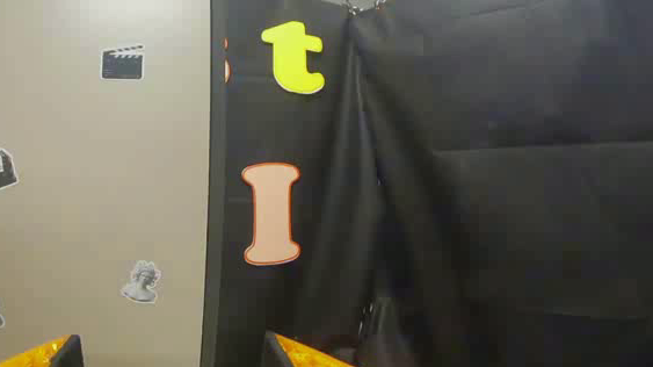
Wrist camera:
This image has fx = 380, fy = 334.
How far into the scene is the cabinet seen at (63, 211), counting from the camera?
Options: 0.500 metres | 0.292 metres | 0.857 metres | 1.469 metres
0.292 metres
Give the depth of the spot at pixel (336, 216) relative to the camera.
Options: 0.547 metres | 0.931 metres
0.931 metres
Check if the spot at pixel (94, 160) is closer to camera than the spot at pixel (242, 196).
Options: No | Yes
Yes
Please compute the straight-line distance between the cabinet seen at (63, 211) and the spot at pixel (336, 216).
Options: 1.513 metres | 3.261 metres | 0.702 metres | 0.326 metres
0.702 metres
